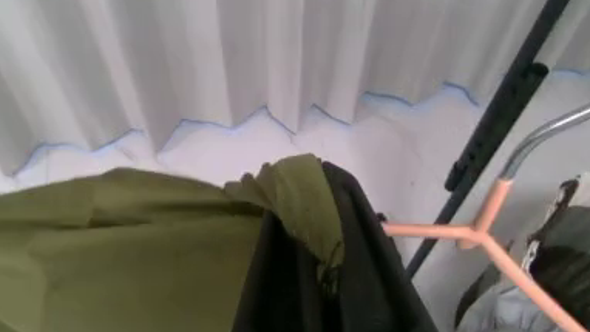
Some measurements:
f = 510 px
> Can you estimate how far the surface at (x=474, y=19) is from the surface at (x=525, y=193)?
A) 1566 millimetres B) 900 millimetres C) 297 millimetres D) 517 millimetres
D
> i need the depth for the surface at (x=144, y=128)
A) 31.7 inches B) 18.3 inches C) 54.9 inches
C
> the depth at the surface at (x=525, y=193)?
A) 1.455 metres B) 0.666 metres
A
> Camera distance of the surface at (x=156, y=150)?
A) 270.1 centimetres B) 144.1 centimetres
B
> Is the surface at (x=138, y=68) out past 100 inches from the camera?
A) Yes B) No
B
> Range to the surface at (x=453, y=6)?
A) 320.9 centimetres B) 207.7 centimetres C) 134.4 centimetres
C
